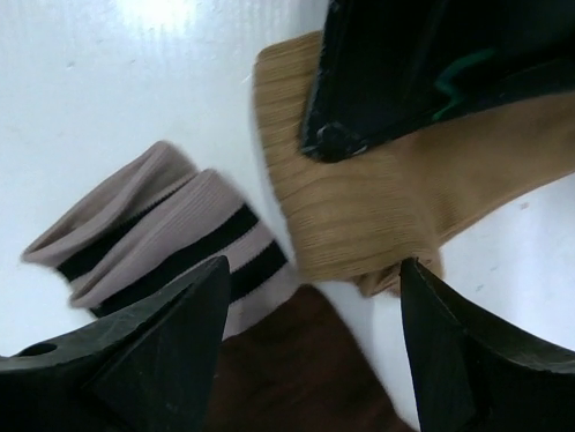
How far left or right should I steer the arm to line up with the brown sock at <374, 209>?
right 2.1 cm

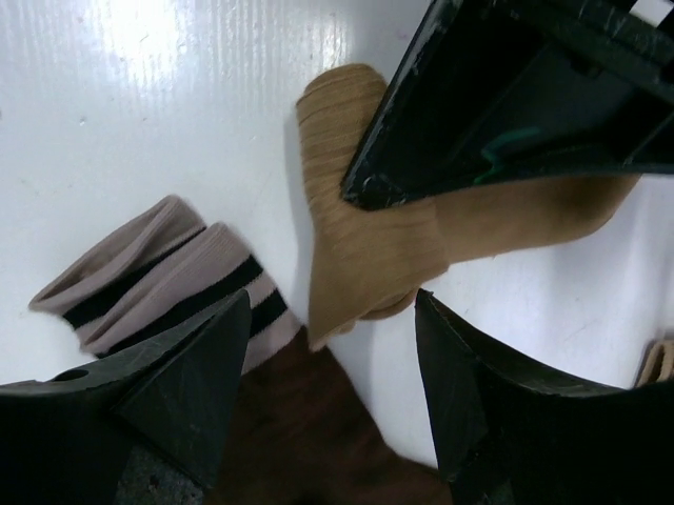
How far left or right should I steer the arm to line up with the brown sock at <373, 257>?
right 1.5 cm

